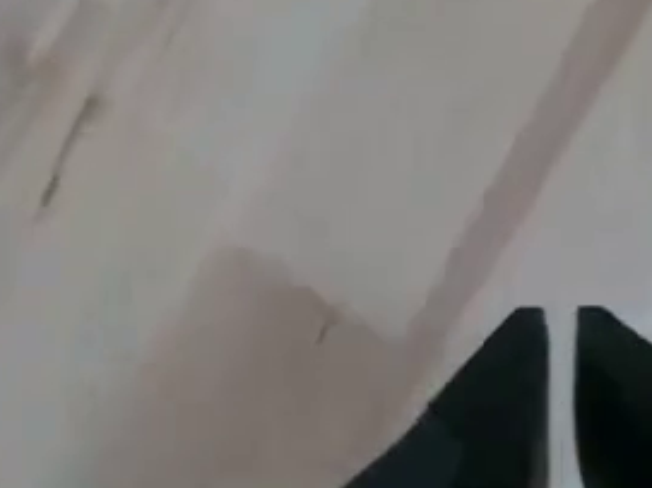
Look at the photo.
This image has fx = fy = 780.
The estimated depth of the surface at (x=568, y=474) from the camera is 16.4 cm.
The estimated depth of the surface at (x=395, y=167) from the camera is 17.2 cm.
The estimated depth of the surface at (x=306, y=455) from the camera is 16.4 cm.
The estimated depth of the surface at (x=402, y=70) from the camera is 17.5 cm.
The estimated depth of the surface at (x=504, y=469) from the camera is 6.1 cm.
The estimated depth of the surface at (x=304, y=352) from the camera is 16.7 cm.
The surface at (x=568, y=474) lies at a distance from the surface at (x=270, y=445) of about 6.4 cm.
